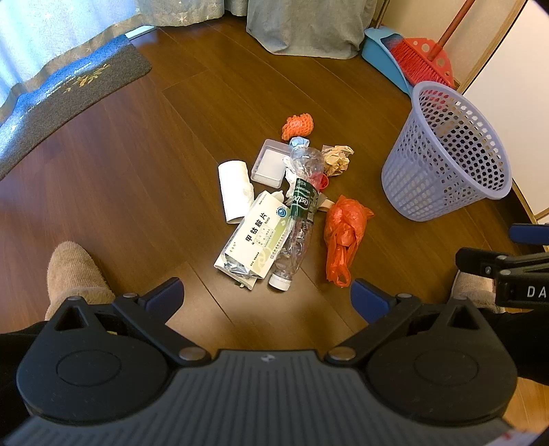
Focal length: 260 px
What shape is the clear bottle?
It is long and roughly cylindrical.

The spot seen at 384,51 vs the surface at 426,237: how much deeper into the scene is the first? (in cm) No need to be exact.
About 9cm.

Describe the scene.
A dark gripper hovers over a brown wooden floor scattered with small items, including a clear plastic bottle, a crumpled orange bag and a white folded or rolled item. A pale basket with holes lies tipped at the right, near blue and red plastic items. A dark mat and curtains are at the top left, and a slippered foot is visible at the left.

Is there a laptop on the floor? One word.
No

